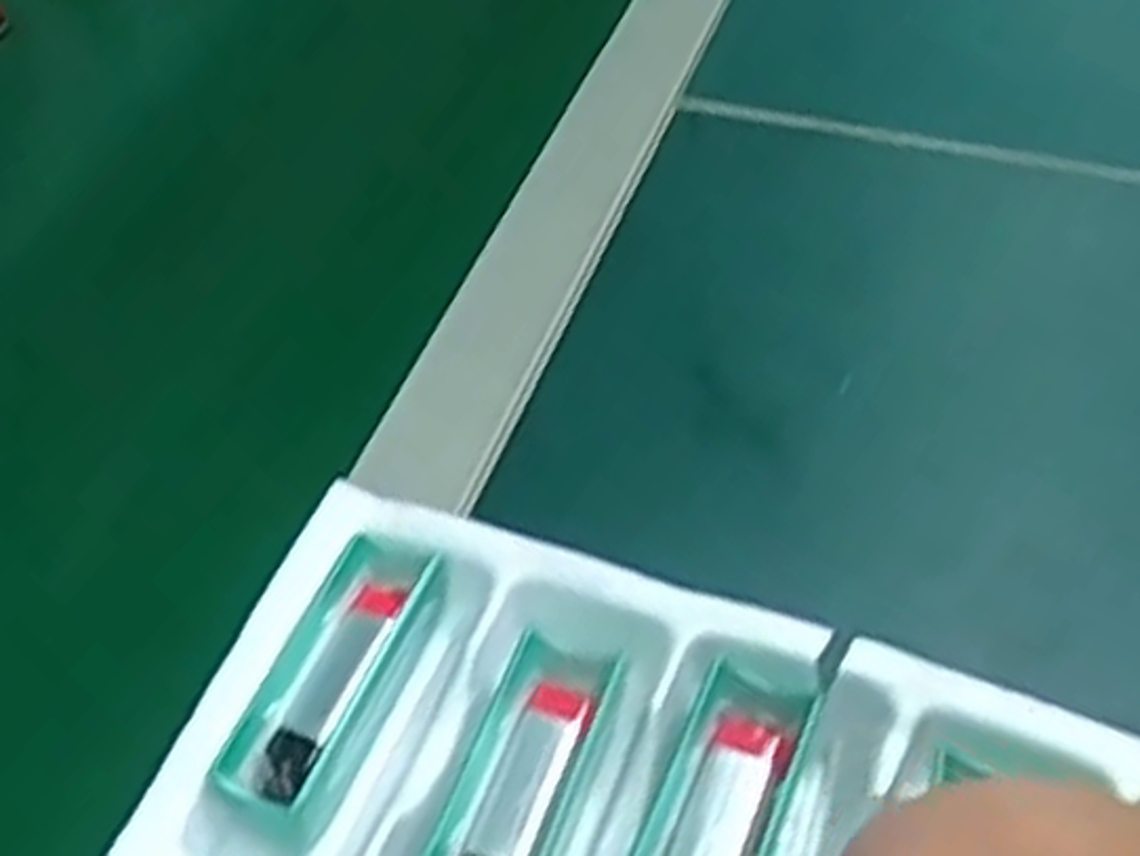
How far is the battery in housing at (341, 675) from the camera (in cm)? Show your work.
Edge pixels: (414, 547), (251, 828)
Physical size ≈ 8.5 cm
Size in pixels = √((414 − 251)² + (828 − 547)²) = 325 px
Focal length ≈ 1430 px
Depth = focal length × physical size / size in pixels = 1430 × 8.5 / 325 = 37.4 cm
